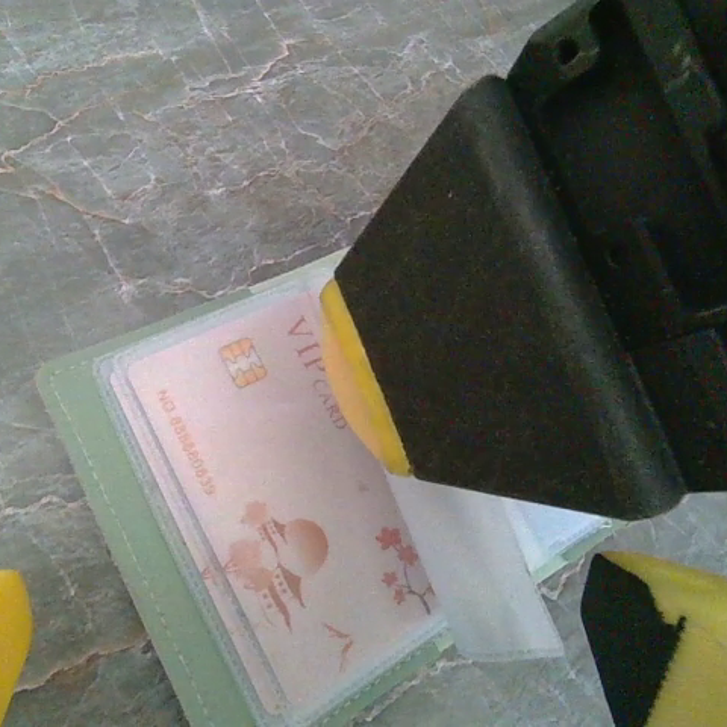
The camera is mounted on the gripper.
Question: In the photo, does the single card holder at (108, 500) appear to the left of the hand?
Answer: Yes.

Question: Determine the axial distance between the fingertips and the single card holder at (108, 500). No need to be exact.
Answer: 4cm.

